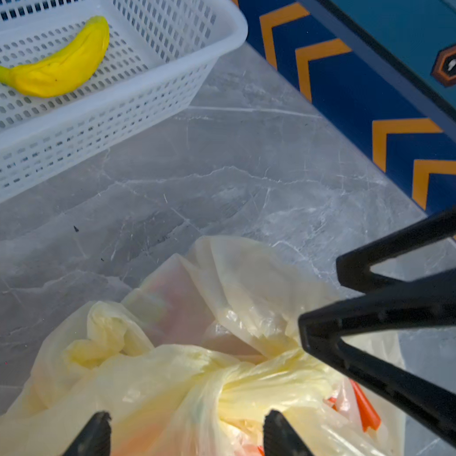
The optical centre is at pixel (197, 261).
Q: Please determine the vector pointing from the gripper's fingertips to the banana, with components in cm along the camera axes (x right, y up, z backward).
A: (-14.7, 23.1, -22.2)
